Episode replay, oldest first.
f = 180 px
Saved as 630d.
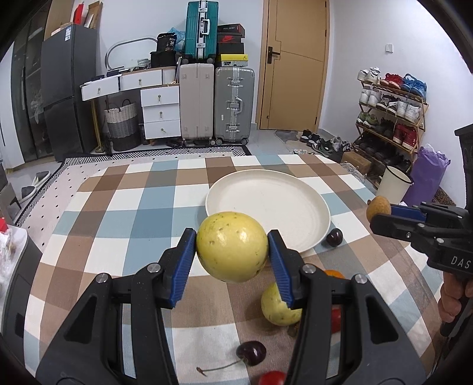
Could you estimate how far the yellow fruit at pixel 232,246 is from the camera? 9.8 centimeters.
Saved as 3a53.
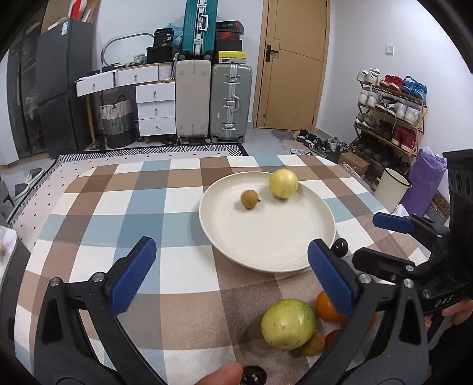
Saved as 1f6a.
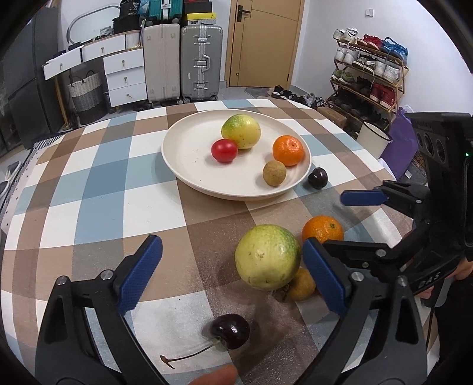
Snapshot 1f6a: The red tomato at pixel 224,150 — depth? The red tomato at pixel 224,150 sits about 21.6 centimeters away.
